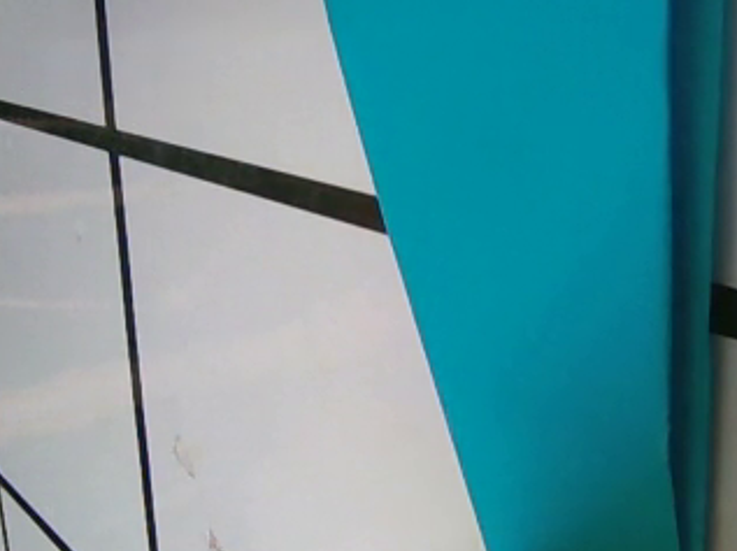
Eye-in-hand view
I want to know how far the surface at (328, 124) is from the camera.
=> 4.2 in
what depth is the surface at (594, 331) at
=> 3.0 in
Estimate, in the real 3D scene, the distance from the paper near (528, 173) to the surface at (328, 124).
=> 1.4 in
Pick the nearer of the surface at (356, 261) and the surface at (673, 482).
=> the surface at (673, 482)
